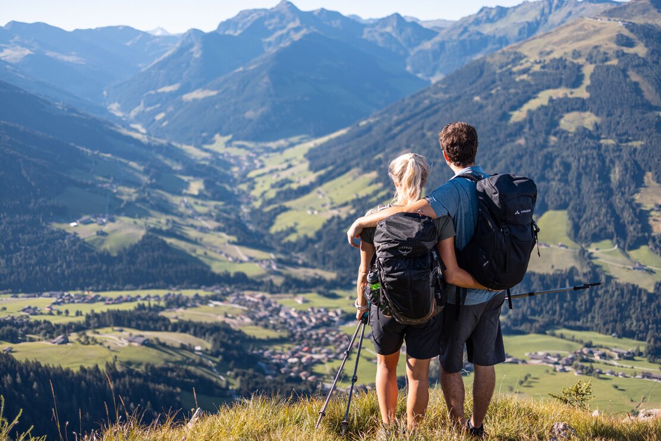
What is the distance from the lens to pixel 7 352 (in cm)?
5769

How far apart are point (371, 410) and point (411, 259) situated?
2.41 metres

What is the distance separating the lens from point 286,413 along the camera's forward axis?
231 inches

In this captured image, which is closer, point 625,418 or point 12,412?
point 625,418

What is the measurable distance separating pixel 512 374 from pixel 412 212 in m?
62.6

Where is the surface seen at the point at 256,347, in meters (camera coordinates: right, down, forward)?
(-12.44, 21.28, 77.94)

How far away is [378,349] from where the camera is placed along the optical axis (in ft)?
17.8

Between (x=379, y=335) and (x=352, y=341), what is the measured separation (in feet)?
2.28

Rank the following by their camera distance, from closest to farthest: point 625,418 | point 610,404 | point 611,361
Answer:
point 625,418, point 610,404, point 611,361

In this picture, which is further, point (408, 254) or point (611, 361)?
point (611, 361)

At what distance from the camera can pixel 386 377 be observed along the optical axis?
550 cm

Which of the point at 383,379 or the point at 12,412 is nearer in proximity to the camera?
the point at 383,379

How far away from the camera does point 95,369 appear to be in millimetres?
58250

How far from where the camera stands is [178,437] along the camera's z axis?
512cm

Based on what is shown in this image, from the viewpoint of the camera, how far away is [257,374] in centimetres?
6656

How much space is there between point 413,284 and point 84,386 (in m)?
60.2

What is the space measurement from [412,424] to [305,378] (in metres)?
61.0

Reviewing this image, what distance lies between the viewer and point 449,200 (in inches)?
203

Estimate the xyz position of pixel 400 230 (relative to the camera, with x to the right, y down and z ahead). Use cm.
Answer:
(72, 10, 477)

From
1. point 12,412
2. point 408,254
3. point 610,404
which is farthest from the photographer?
point 12,412

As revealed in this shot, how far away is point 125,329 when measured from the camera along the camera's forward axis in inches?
3108

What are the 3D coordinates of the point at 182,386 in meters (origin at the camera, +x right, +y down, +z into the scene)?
(-19.25, 21.52, 60.19)

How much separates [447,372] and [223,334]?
77853 mm
